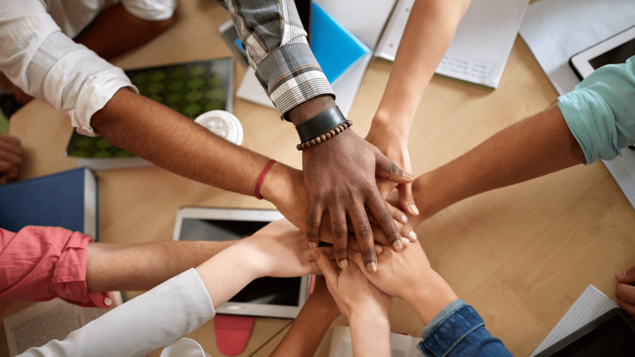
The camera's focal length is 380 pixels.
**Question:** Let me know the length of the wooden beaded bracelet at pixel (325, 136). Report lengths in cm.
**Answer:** 8.6

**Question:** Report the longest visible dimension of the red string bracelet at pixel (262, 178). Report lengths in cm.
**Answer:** 6.3

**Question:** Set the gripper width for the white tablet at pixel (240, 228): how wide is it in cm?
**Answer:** 18.1

